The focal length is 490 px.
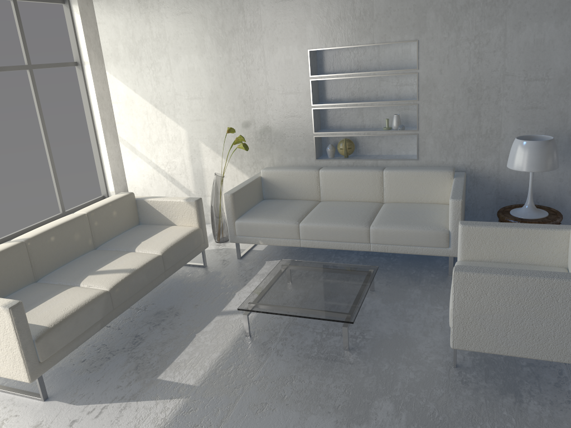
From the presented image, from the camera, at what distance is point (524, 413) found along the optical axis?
2272 mm

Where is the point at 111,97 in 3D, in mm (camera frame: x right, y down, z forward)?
(-1825, -1227, 5195)

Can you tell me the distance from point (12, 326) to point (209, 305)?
1.35 metres

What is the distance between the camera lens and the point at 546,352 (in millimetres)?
2358

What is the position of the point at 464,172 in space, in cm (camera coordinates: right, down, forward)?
(149, -35, 413)

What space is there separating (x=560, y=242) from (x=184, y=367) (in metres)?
2.25

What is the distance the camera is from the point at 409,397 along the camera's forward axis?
8.01 feet

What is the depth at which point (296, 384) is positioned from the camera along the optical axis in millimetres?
2607

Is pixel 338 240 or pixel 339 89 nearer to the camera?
pixel 338 240

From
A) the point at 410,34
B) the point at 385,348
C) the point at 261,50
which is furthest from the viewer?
the point at 261,50

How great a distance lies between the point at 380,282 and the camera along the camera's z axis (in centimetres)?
364

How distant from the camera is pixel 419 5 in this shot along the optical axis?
3.89m

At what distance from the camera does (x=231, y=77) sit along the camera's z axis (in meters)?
4.65

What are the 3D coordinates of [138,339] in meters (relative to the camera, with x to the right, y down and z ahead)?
(-0.94, 0.80, 3.17)

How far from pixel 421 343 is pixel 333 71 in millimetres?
2652

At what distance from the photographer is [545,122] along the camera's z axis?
3846 millimetres

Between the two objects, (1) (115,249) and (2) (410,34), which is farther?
(2) (410,34)

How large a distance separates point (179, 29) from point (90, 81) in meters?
2.03

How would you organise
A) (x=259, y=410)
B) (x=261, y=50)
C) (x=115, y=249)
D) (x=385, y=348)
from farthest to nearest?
(x=261, y=50) > (x=115, y=249) > (x=385, y=348) > (x=259, y=410)

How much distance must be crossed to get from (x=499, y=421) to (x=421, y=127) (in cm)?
257

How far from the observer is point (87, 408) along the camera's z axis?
2.56 m

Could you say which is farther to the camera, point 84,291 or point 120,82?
point 120,82

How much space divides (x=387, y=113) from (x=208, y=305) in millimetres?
2338
